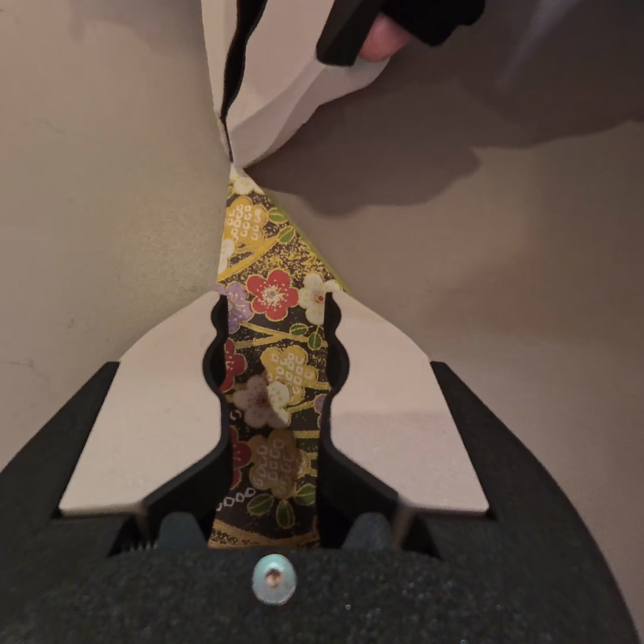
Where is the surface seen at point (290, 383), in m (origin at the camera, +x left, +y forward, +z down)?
(0.014, 0.142, 0.024)

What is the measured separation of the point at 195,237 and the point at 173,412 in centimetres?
9.0

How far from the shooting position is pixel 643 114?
173 millimetres

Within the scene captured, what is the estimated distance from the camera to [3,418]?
128 millimetres

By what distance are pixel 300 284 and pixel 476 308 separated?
7.1 centimetres

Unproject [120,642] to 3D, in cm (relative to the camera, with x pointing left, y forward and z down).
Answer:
(2.4, 4.1, 3.8)

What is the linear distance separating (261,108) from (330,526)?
14.6 cm

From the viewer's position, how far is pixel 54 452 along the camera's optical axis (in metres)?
0.064

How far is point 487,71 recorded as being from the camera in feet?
0.549

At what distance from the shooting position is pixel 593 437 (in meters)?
0.155

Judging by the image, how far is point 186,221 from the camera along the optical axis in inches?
5.70

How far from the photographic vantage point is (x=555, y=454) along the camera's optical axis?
0.501 feet

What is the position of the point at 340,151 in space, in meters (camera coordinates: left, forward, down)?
(-0.006, 0.156, -0.071)

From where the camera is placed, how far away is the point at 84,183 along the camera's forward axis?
0.141 m

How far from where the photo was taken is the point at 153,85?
14.9cm
